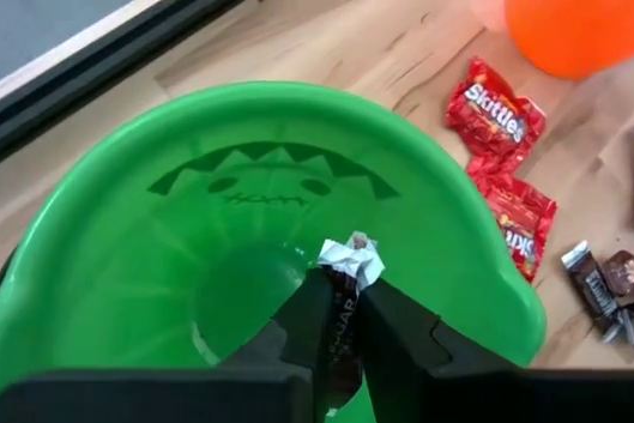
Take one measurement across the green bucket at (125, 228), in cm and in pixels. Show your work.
Physical span ~ 15.3 cm
Edge pixels: (12, 259), (490, 214)
Span in pixels = sqrt((490 - 12)**2 + (259 - 214)**2) = 480 px
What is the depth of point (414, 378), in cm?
6.0
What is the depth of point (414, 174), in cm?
14.9
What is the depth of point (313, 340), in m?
0.066
